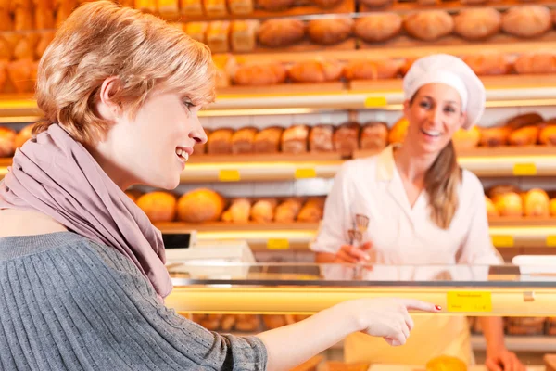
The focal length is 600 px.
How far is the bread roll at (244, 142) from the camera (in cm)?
403.5
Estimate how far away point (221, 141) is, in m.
4.035
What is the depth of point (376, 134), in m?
3.879
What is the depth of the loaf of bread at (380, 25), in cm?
390.6
